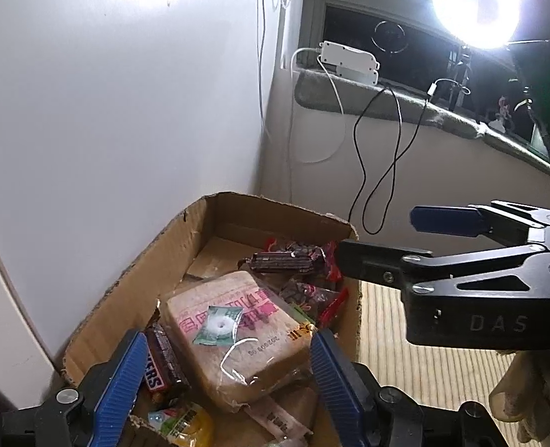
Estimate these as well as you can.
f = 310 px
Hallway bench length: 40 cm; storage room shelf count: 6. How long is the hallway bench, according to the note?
40 cm
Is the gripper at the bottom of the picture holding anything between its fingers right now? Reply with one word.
Unclear
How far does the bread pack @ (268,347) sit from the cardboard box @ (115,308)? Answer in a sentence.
It's about 112mm.
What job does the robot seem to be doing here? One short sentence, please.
It seems to be picking packaged items out of a box, or putting them in.
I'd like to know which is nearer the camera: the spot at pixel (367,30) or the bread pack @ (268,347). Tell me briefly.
The bread pack @ (268,347).
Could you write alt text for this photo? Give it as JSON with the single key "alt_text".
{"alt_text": "Blue and black robot grippers around an open cardboard box of wrapped food items, beside a pale wall with a bright lamp above."}
